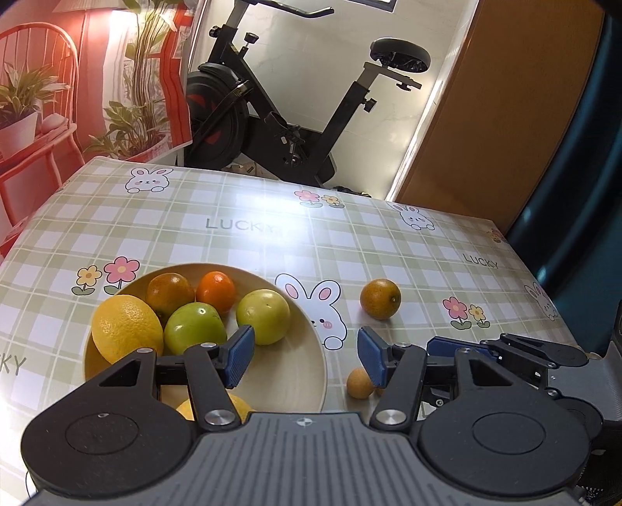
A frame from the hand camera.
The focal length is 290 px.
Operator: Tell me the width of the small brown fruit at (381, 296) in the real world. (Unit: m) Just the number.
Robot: 0.041
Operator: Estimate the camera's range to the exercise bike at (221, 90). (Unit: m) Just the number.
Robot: 0.963
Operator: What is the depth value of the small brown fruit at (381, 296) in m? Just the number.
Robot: 0.280
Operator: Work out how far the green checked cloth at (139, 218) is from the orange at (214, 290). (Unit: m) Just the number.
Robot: 0.177
